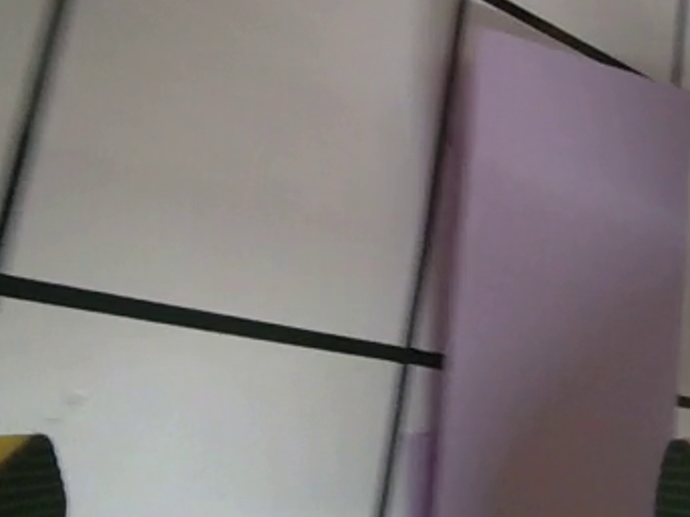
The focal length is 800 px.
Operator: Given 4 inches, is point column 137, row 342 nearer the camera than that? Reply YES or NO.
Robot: NO.
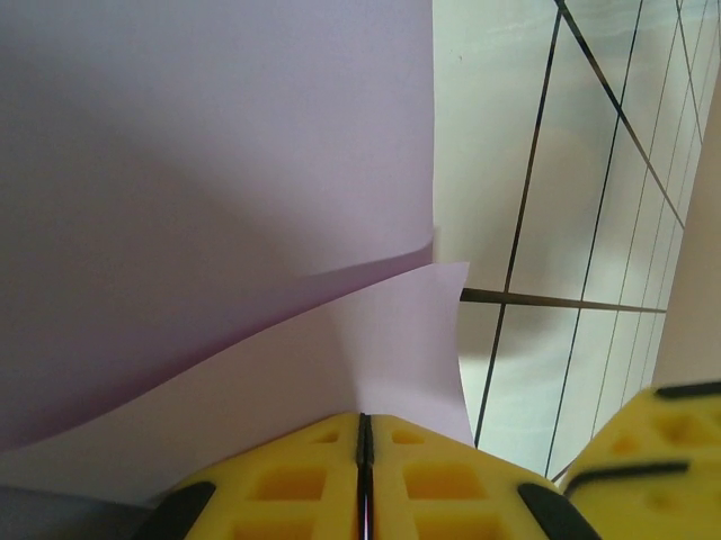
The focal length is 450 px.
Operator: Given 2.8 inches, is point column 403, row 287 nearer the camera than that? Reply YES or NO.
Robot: NO.
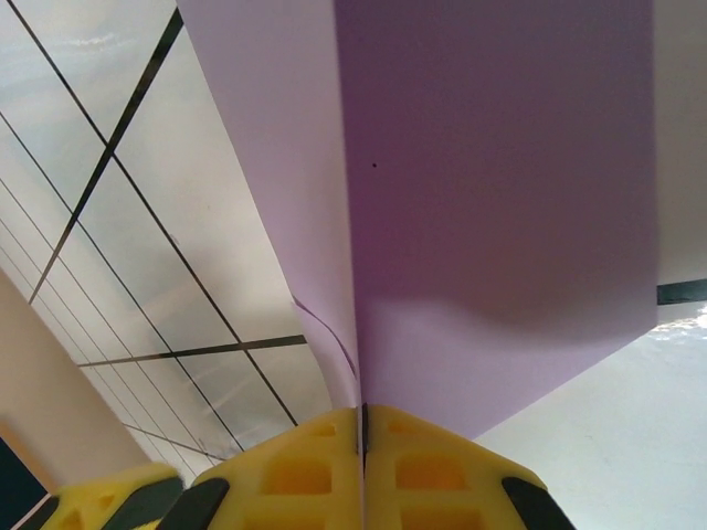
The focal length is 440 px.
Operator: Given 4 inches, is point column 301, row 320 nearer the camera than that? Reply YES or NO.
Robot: NO.
